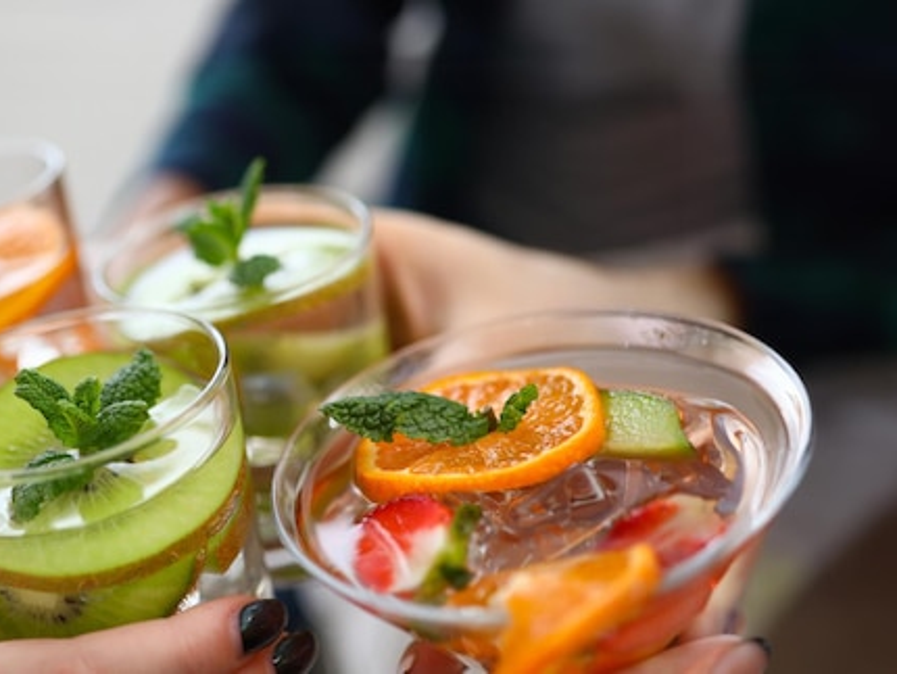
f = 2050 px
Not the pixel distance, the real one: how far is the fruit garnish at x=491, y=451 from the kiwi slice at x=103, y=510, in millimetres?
Around 84 mm.
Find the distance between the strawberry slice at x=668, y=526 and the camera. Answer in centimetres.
The depth is 41.6 cm.
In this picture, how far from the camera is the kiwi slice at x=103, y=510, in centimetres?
Its depth is about 42.3 cm.
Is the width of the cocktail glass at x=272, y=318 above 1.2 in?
Yep
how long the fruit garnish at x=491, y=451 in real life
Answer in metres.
That's around 0.054 m.
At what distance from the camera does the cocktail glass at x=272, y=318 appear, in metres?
About 0.524 m.
